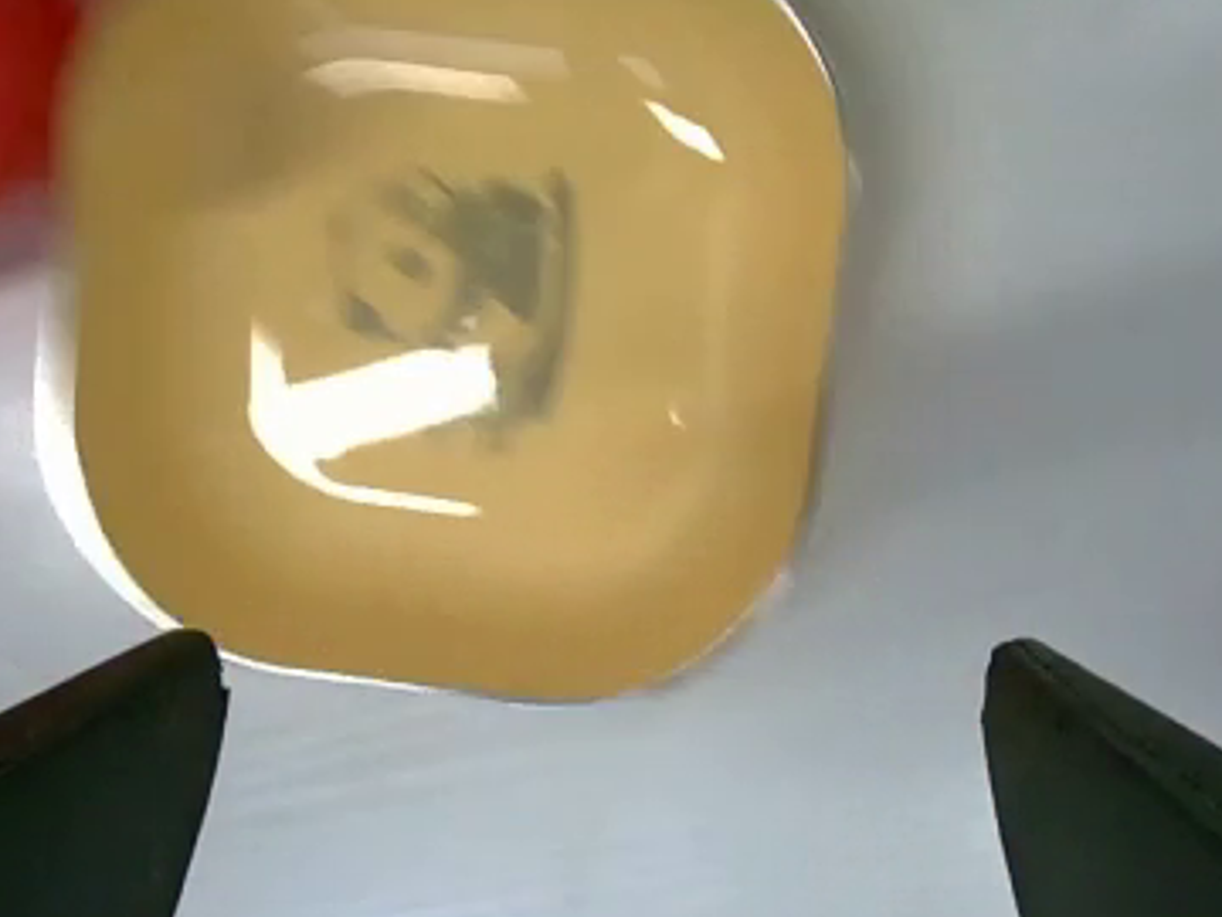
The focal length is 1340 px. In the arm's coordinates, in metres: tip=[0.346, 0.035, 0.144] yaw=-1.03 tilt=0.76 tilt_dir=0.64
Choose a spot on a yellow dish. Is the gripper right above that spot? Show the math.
Yellow dish: at (456, 185)
Spot straight below the gripper: (682, 519)
Gap right in the picture ~ -0.046 m
Gap up in the picture ~ 0.067 m
Picture right, in the arm's axes = (cos(yaw), sin(yaw)) = (cos(-1.03), sin(-1.03)) = (0.515, -0.857)
Picture up, in the arm's axes = (-sin(yaw), cos(yaw)) = (0.857, 0.515)
Move = gap right * picture right + gap up * picture up = -0.046 * (0.515, -0.857) + 0.067 * (0.857, 0.515) = (0.034, 0.074) m
Goal = tip + move = (0.346, 0.035) + (0.034, 0.074) = (0.380, 0.109) m
Distance to move = sqrt(0.034**2 + 0.074**2) = 0.081 m
Lined up (within 0.02 m)? 0.081 >= 0.02, so no
